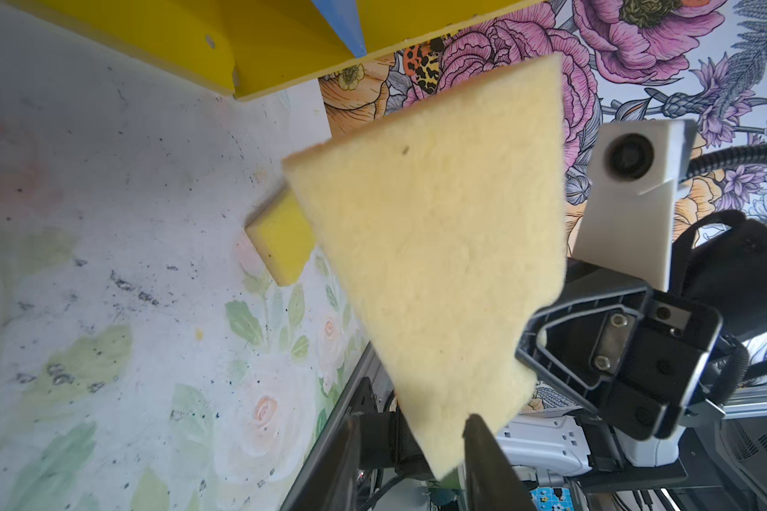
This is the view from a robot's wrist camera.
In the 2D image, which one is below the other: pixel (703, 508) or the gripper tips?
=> pixel (703, 508)
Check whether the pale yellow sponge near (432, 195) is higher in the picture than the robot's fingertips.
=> yes
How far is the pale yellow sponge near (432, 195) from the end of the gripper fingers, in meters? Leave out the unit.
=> 0.069
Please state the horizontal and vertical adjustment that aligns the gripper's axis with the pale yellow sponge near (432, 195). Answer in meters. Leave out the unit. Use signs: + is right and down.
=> 0.005, -0.068
